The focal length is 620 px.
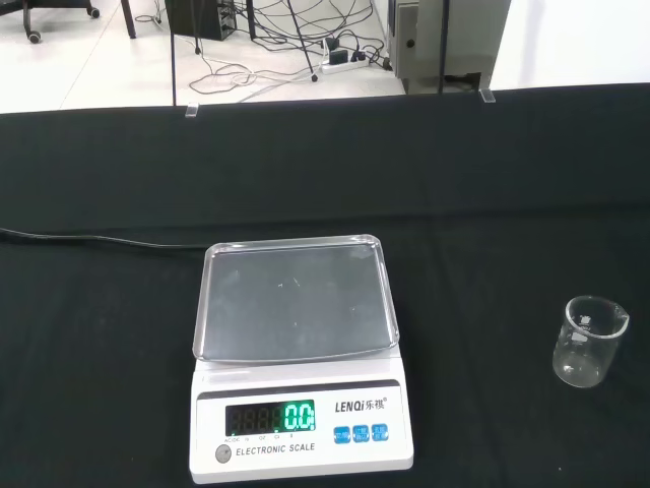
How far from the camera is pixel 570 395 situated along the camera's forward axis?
0.59 metres

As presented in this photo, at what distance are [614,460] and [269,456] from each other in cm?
29.9

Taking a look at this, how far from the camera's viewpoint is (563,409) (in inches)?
22.97

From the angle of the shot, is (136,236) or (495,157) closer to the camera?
(136,236)

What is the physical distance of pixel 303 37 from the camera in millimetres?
3180

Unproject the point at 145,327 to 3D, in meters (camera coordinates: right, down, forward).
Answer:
(-0.195, 0.089, 0.667)

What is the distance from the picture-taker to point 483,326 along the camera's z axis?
66.1cm

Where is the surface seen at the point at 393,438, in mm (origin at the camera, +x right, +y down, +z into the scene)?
(56, 165, 529)

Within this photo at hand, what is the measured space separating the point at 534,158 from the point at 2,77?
108.25 inches

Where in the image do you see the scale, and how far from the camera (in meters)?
(299, 356), 0.555 meters

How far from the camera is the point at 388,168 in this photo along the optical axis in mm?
896

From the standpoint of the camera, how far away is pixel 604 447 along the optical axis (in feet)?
1.81

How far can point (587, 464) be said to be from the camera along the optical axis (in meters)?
0.54

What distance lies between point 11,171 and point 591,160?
0.83 metres

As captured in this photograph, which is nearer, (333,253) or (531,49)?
(333,253)

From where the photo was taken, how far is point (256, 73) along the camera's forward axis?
291.6 centimetres

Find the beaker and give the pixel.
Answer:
[587,341]

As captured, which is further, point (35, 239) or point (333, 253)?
point (35, 239)

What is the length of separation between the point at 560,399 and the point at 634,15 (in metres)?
1.21
